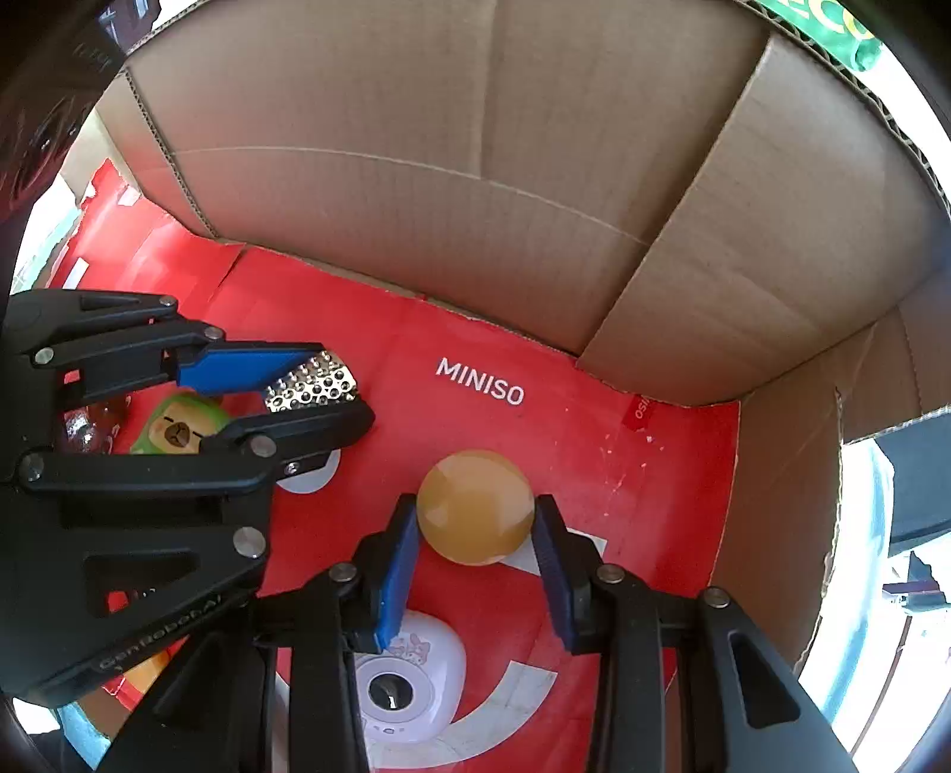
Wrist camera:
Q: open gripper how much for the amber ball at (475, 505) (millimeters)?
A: approximately 36 mm
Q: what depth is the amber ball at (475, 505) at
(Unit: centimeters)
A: approximately 10.6 cm
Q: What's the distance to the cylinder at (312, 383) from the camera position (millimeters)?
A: approximately 112 mm
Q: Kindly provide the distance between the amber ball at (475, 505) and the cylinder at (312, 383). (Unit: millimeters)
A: approximately 66 mm
